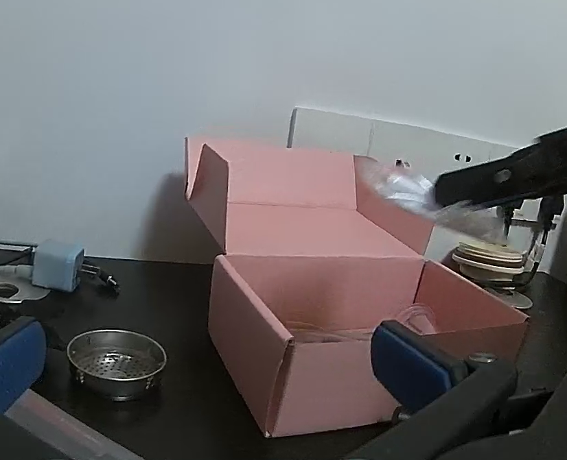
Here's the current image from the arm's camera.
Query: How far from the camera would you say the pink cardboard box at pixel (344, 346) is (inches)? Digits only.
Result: 9.5
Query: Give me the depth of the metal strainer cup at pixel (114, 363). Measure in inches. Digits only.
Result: 10.9
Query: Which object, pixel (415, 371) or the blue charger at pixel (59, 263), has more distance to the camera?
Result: blue charger at pixel (59, 263)
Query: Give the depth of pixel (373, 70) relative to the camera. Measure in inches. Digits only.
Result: 20.4
